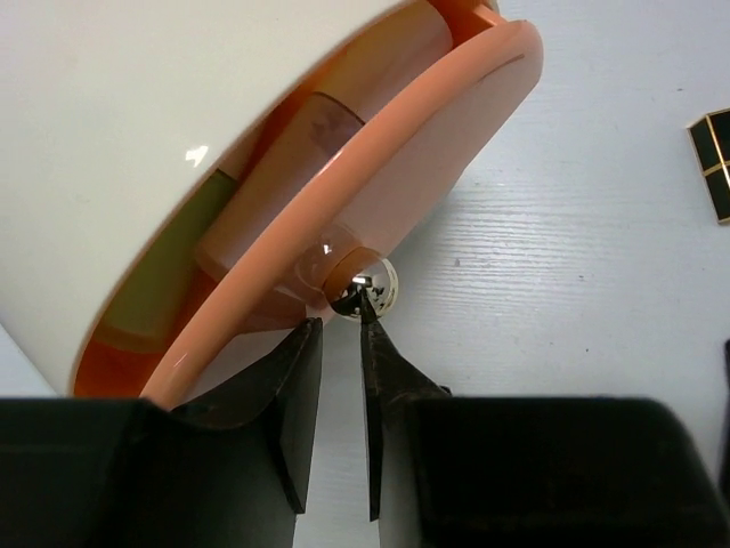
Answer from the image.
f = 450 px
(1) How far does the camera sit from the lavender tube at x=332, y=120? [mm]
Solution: 137mm
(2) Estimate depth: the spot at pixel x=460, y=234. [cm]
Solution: 34cm
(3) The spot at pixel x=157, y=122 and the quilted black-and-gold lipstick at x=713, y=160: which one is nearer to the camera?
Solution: the spot at pixel x=157, y=122
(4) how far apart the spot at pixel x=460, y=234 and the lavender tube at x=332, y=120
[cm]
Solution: 22cm
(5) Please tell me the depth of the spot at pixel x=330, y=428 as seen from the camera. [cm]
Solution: 34cm
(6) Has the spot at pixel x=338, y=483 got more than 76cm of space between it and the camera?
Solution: no
